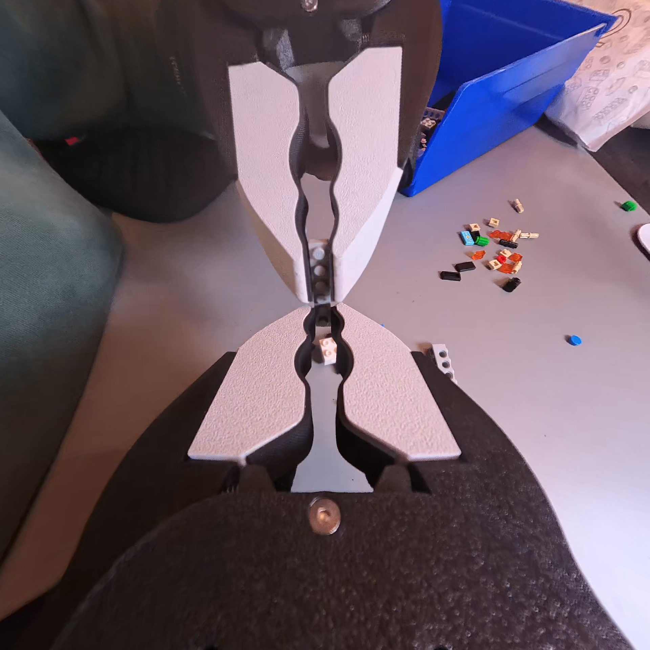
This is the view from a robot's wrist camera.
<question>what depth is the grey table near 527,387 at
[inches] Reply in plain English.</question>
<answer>7.8 inches, roughly.</answer>
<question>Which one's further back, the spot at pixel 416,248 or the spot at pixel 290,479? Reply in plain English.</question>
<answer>The spot at pixel 416,248, it's more distant.</answer>
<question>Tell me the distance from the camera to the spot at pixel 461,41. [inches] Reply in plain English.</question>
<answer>The spot at pixel 461,41 sits about 15.4 inches away.</answer>
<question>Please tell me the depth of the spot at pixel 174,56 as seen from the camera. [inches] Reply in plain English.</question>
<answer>About 8.5 inches.</answer>
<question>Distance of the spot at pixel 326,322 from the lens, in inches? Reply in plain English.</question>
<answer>Somewhere near 5.3 inches.</answer>
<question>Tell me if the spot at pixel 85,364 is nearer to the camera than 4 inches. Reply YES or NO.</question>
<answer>NO.</answer>
